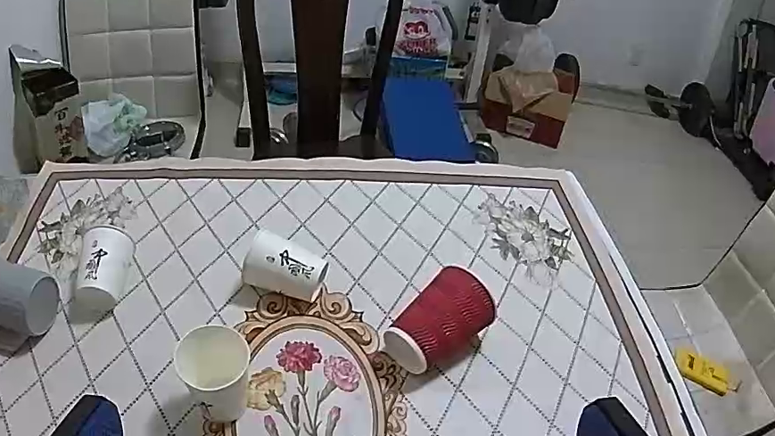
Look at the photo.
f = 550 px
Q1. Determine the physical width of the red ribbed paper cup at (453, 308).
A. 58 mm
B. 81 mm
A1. B

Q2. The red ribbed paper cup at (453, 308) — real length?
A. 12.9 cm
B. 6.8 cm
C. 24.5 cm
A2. A

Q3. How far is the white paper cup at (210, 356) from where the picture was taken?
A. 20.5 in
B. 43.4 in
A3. A

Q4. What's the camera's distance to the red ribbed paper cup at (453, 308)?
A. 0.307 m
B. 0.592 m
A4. B

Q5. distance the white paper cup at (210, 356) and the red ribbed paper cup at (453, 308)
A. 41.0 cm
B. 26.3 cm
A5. B

